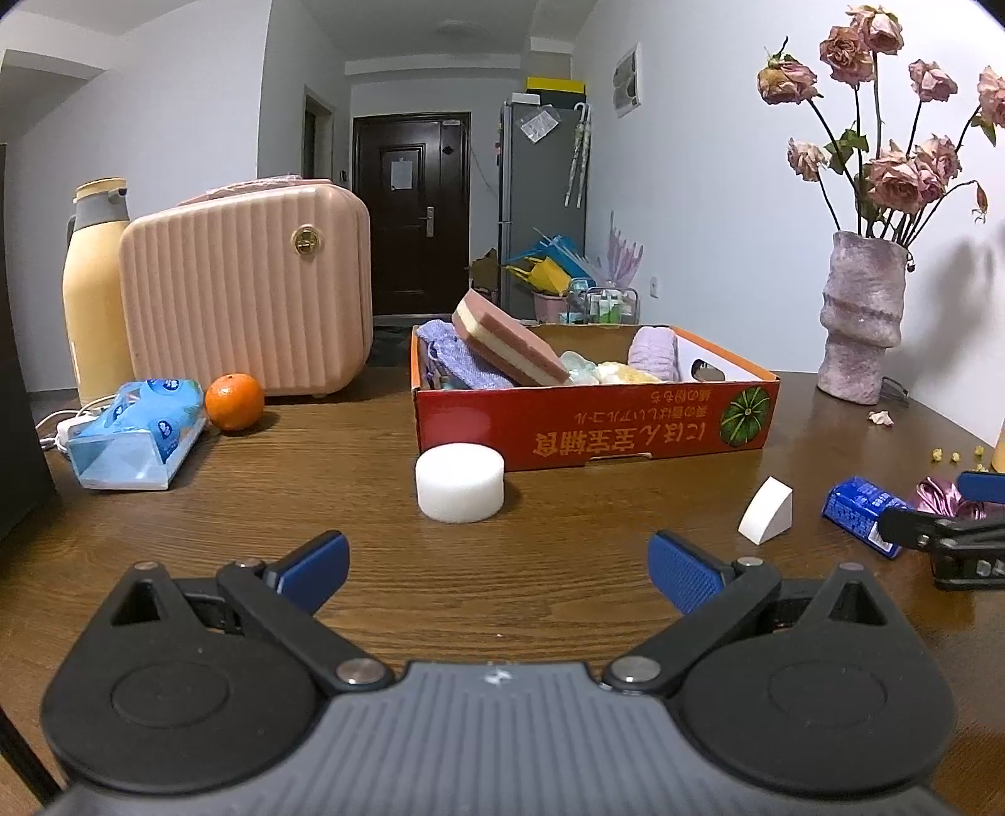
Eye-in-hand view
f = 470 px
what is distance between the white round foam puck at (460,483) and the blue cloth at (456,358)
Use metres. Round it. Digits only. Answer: 0.14
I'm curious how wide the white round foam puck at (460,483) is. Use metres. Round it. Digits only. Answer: 0.06
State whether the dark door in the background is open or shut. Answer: shut
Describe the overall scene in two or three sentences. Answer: A gripper with dark jaws and blue pads faces a brown wooden table holding a red box of cloths and sponges, a pink ribbed case, a piece of fruit and a few small items. A vase of dried-looking pink flowers stands on the right. Behind the table, a room with white walls leads back to a dark door and a grey refrigerator.
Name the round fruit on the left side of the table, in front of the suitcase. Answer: an orange or mandarin
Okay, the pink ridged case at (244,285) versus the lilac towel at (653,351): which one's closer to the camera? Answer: pink ridged case
